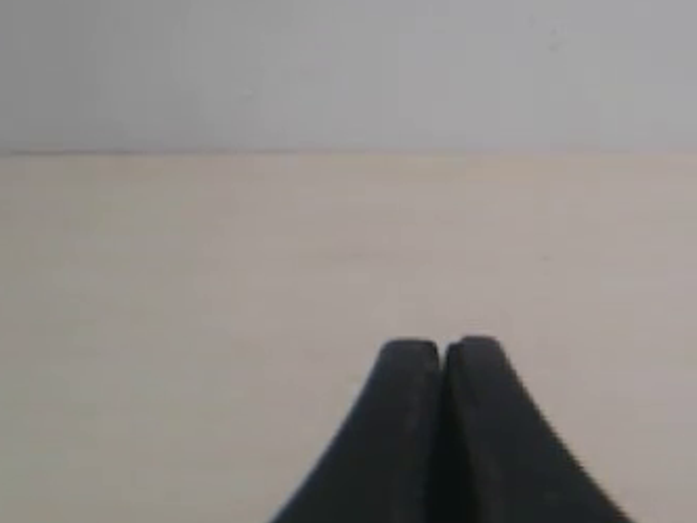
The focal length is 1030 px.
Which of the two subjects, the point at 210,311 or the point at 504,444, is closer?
the point at 504,444

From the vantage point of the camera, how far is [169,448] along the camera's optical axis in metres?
0.48

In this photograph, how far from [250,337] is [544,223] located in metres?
0.20

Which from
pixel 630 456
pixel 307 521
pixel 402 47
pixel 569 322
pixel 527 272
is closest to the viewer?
pixel 307 521

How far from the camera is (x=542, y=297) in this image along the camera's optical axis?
0.56 meters

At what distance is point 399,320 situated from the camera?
0.55 meters

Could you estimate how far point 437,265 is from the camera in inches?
23.46

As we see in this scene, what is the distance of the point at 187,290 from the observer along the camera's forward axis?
586 millimetres

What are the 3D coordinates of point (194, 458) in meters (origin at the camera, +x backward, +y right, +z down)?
(-0.473, -0.066, 0.084)

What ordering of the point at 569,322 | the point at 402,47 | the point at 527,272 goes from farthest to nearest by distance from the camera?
the point at 402,47 > the point at 527,272 > the point at 569,322

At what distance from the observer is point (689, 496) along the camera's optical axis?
0.44 m

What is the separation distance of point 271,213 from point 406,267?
108 mm

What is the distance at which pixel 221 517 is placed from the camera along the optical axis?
443 millimetres

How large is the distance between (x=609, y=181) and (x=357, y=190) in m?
0.17

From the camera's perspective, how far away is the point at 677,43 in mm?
678

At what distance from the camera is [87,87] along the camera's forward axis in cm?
72.7

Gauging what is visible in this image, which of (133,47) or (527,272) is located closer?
(527,272)

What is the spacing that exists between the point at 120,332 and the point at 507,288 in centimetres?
20.6

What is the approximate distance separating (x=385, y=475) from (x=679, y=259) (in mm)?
537

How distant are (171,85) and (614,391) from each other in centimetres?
38.4

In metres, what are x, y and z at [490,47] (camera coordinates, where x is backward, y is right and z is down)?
(-0.689, 0.096, -0.145)

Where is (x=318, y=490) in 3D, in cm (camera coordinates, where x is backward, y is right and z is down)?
(-8.8, -0.2, 1.8)

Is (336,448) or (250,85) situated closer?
(336,448)
